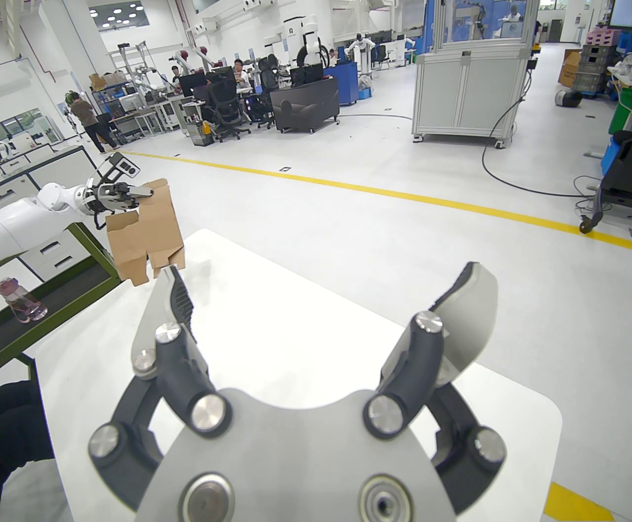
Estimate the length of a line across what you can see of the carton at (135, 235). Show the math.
Physical size ≈ 14.5 cm
Edges: (109, 242), (178, 224)
Size in pixels = √((178 − 109)² + (242 − 224)²) = 71 px
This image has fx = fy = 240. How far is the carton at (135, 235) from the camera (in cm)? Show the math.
Depth = focal length × physical size ÷ size in pixels = 240 × 14.5 ÷ 71 = 49.0 cm
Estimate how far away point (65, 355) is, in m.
0.511
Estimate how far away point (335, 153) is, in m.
2.899
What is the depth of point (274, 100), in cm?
342.7
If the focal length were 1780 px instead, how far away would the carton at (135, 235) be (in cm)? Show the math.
Depth = focal length × physical size ÷ size in pixels = 1780 × 14.5 ÷ 71 = 363.5 cm
